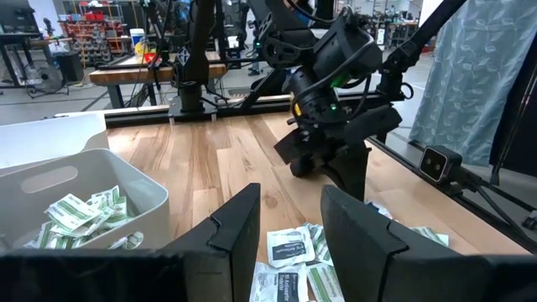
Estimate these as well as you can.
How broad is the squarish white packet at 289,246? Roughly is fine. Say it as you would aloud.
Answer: forty-eight millimetres
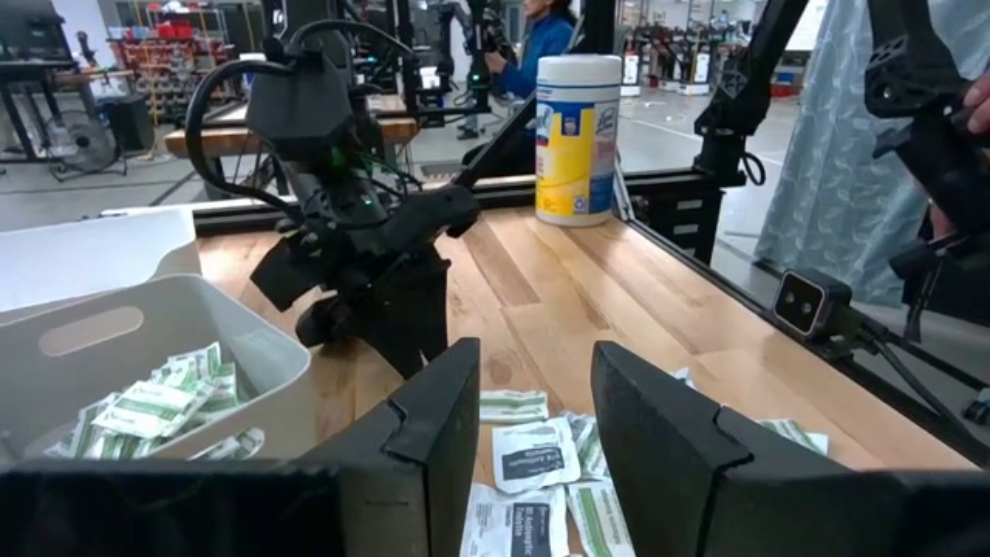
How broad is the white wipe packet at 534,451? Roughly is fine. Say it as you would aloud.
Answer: forty-eight millimetres
